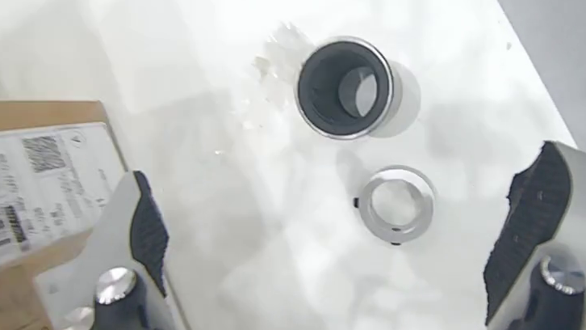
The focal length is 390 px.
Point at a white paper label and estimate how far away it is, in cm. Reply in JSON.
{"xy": [2, 195], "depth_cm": 21.5}
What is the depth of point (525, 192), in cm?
9.2
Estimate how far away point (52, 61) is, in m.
0.322
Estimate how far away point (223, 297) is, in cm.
30.8
